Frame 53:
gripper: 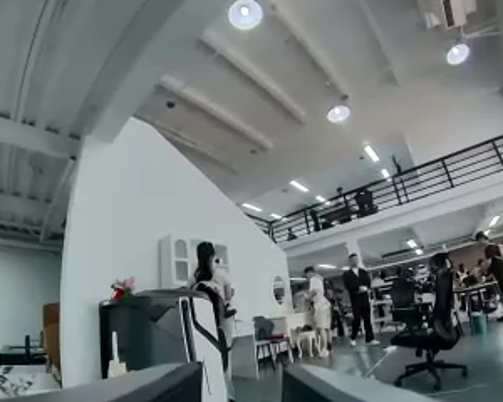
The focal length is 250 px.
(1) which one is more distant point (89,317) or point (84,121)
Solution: point (84,121)
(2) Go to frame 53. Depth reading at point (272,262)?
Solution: roughly 4.35 meters
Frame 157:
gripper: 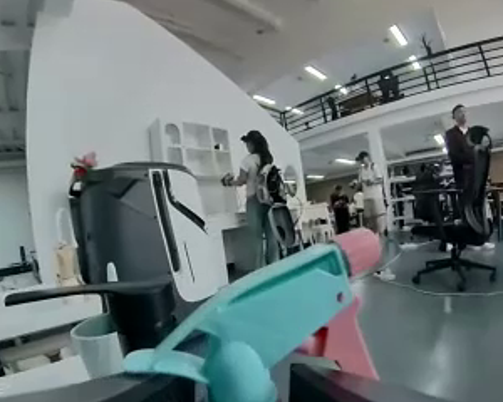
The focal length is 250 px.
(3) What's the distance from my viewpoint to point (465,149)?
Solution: roughly 1.47 meters
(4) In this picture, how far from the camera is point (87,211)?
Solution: roughly 1.17 meters
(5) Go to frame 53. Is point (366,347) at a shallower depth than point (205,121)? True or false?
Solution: true
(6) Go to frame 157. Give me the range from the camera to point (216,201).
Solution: roughly 2.98 meters
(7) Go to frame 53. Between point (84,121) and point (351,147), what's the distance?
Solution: roughly 5.92 meters
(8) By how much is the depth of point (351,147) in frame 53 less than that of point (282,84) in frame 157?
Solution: 1.17 meters
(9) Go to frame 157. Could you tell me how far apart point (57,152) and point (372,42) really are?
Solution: roughly 7.13 meters
